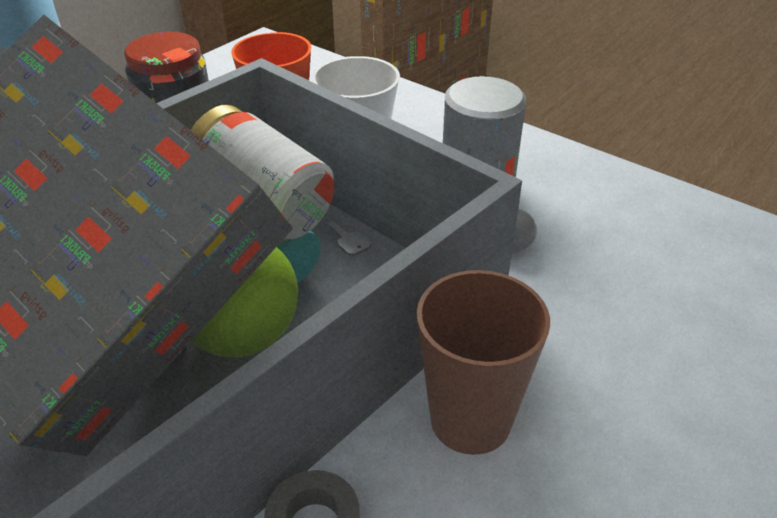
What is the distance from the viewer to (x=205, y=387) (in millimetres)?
536

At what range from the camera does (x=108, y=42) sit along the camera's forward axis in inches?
92.91

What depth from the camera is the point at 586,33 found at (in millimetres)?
3135

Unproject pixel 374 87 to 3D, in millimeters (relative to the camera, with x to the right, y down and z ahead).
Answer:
(-16, -189, 788)

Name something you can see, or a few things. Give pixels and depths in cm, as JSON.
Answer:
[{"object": "box", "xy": [106, 240], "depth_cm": 39.7}]

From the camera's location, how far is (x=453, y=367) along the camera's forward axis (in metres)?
0.425

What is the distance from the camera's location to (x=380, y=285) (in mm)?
448

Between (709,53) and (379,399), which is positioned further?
(709,53)

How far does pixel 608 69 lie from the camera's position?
2882 millimetres

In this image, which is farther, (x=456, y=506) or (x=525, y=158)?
(x=525, y=158)

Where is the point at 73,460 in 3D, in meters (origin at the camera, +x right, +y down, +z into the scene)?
(-0.215, 0.137, 0.489)

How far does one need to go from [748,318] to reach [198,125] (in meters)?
0.471

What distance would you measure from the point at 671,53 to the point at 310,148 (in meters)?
2.730

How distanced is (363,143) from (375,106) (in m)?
0.117

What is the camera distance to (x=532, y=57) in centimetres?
296.6

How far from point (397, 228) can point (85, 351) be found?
12.97 inches

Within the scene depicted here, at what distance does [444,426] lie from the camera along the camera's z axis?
482 millimetres

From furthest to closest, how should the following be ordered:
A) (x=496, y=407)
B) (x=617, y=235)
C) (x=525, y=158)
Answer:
(x=525, y=158)
(x=617, y=235)
(x=496, y=407)
